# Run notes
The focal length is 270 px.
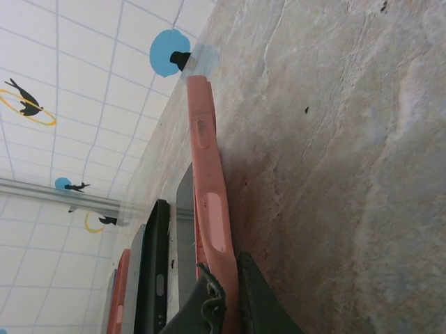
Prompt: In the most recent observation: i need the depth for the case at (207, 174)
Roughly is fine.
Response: 4 in.

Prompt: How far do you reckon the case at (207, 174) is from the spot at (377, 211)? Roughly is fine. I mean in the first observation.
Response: 2 in.

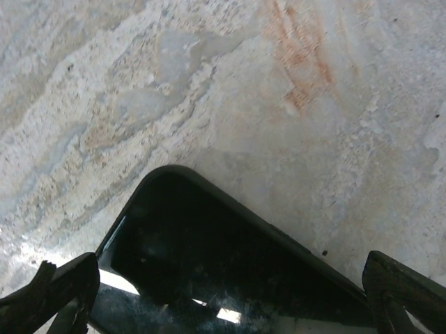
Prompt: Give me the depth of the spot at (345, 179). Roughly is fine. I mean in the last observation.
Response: 4 in.

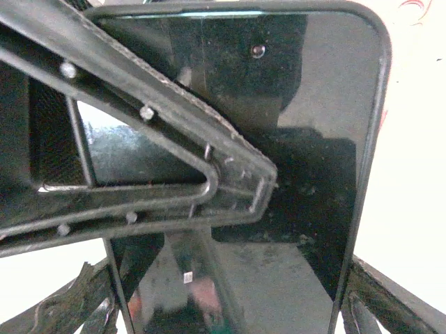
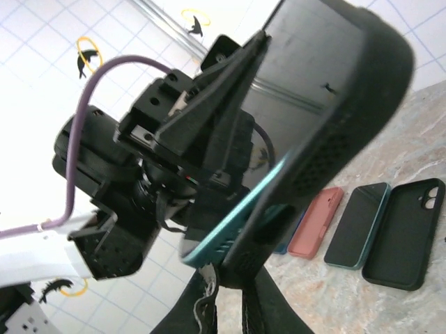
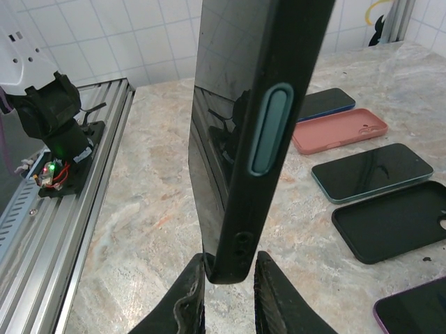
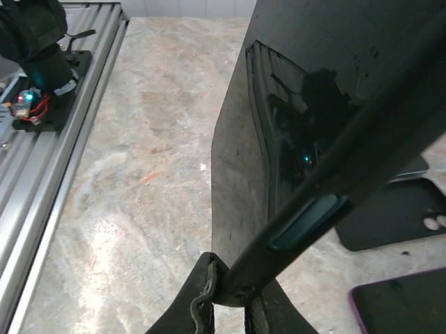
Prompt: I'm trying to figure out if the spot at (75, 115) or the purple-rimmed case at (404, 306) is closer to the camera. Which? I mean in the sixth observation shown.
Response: The purple-rimmed case at (404, 306).

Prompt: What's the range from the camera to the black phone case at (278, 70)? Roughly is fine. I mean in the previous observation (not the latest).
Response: 2 in.

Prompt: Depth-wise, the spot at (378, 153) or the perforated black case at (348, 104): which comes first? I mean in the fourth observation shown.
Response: The perforated black case at (348, 104).

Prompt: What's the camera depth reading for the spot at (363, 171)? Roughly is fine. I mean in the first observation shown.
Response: 4 in.

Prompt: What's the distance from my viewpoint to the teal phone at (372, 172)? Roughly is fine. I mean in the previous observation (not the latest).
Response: 15 in.

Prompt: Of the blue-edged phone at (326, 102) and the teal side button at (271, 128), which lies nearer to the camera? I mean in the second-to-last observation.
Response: The teal side button.

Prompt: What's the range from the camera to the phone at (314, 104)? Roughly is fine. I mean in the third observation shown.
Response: 2 in.

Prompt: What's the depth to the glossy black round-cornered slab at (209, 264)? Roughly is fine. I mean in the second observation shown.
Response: 4 in.

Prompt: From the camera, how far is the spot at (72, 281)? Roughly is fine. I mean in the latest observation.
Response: 11 in.

